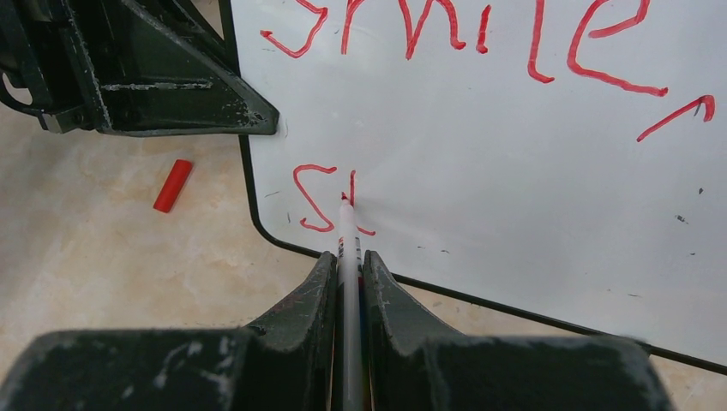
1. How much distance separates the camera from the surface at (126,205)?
Close to 28.3 cm.
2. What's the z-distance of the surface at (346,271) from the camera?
It's roughly 13.3 cm from the lens.
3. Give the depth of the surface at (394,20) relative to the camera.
14.6 cm, roughly.
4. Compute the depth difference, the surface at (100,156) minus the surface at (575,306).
The surface at (100,156) sits 10.8 cm further back.
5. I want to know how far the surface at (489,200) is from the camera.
Depth: 17.6 cm.
